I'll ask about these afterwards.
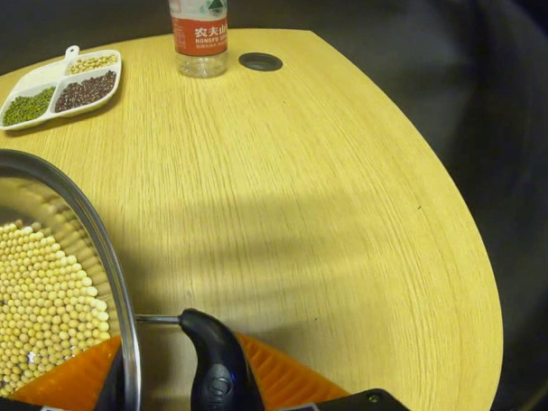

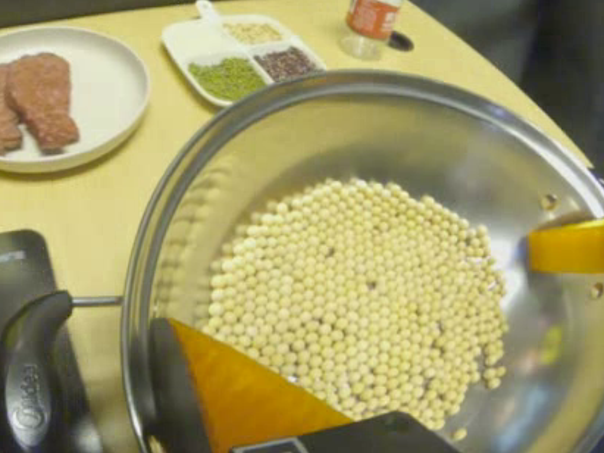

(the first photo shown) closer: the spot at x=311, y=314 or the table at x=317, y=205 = The spot at x=311, y=314.
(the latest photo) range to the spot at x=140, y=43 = 478 mm.
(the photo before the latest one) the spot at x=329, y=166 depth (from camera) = 262 mm.
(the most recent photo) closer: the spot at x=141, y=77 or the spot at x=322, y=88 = The spot at x=322, y=88.
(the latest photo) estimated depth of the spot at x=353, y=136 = 266 mm.
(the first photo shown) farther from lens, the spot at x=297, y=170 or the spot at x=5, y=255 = The spot at x=297, y=170.
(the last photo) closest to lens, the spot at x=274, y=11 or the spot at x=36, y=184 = The spot at x=36, y=184.
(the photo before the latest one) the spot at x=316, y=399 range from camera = 80 mm.
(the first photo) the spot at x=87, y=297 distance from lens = 143 mm.
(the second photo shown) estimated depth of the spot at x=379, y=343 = 242 mm.
